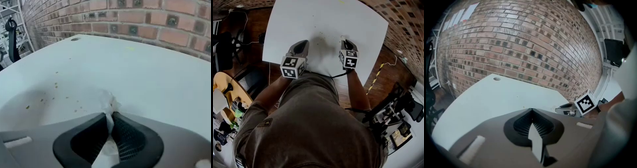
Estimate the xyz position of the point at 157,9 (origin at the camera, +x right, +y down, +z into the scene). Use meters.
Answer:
(0.189, -0.264, 0.213)

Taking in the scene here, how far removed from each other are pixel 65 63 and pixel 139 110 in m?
0.229

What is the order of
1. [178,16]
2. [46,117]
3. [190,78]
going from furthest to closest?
1. [178,16]
2. [190,78]
3. [46,117]

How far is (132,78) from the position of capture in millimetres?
181

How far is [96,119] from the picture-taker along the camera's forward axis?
0.092 m

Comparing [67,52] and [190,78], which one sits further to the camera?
[67,52]

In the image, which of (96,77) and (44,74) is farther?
(44,74)

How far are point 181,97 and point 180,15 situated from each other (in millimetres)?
286

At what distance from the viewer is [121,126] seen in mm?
89

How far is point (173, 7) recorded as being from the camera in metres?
0.175

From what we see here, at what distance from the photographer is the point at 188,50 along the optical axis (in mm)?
239

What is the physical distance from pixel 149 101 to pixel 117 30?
0.367 meters

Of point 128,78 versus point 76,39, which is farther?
point 76,39

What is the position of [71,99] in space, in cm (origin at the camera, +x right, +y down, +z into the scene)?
(-6.0, 3.0, 15.4)

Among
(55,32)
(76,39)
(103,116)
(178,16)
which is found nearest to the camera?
(103,116)

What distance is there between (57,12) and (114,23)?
54.9 centimetres

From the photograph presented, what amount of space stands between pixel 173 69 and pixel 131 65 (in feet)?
0.371

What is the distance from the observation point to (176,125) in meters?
0.102

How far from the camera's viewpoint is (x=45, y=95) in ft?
0.533

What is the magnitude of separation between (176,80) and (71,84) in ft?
0.751

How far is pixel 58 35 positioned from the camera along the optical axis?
0.702m

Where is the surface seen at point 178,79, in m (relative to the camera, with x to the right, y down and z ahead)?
(0.166, -0.004, 0.162)

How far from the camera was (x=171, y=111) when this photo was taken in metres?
0.119
